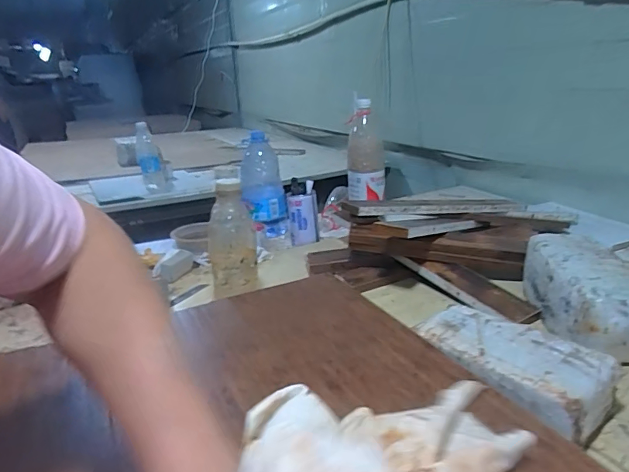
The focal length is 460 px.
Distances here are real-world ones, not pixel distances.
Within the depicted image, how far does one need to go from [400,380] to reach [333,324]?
0.449 ft

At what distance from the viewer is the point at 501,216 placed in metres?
0.987

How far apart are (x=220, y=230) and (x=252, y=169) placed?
455mm

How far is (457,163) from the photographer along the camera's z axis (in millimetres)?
1523

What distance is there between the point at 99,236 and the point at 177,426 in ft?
0.488

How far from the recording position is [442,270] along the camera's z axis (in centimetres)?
78.6

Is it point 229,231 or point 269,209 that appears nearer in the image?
point 229,231

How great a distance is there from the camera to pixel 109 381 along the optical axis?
0.993 feet

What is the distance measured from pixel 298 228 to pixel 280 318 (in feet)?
1.540

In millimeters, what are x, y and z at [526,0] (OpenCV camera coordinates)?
(562, -622, 1198)

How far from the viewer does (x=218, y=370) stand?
511 millimetres

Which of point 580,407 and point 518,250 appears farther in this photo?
point 518,250

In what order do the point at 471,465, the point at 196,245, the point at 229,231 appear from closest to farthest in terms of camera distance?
the point at 471,465, the point at 229,231, the point at 196,245

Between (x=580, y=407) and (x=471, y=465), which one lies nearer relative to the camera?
(x=471, y=465)

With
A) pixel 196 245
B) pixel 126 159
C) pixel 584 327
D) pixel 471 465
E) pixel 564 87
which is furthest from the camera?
pixel 126 159

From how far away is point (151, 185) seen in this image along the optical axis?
64.53 inches

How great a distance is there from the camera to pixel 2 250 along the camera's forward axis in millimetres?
275

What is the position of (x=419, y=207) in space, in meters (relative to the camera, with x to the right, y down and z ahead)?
(0.204, -0.056, 0.891)

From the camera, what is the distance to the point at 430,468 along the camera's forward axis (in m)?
0.330

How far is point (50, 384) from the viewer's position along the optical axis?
50.1 cm

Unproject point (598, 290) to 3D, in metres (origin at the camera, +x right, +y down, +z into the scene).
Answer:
(0.345, 0.066, 0.544)

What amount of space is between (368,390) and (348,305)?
18.1 cm

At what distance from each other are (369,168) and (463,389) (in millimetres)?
725
